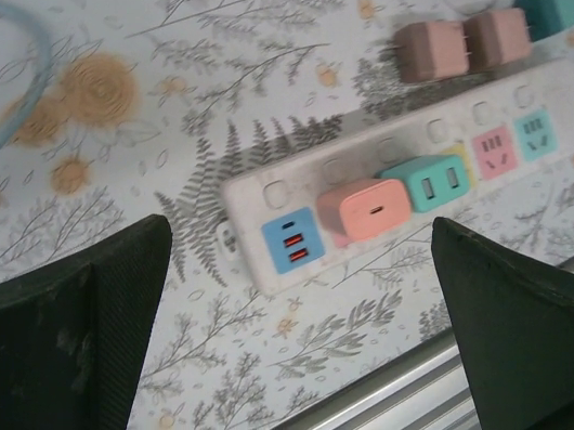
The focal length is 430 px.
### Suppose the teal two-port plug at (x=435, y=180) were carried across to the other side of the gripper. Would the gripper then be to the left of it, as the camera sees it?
No

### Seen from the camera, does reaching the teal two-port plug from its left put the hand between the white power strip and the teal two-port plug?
No

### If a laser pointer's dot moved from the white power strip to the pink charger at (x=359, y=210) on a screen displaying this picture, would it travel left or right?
Left

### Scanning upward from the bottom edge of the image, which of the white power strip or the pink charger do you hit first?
The pink charger

